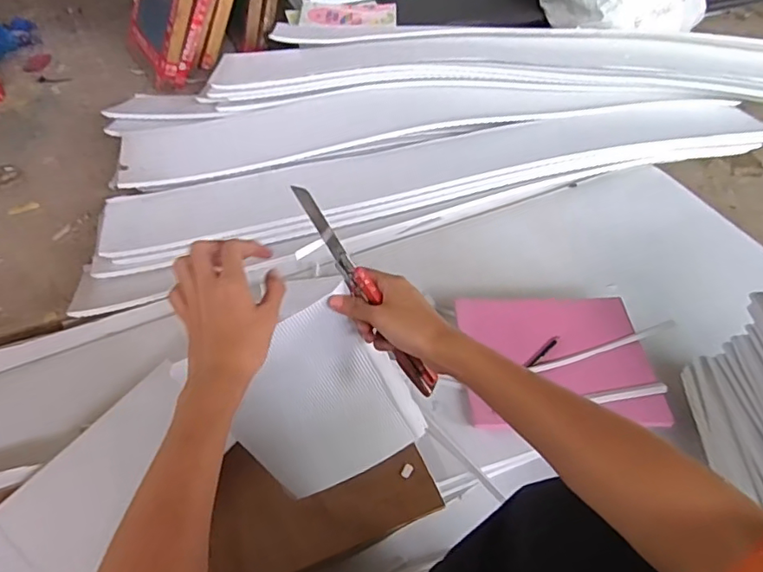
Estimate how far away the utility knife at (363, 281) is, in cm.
47.5
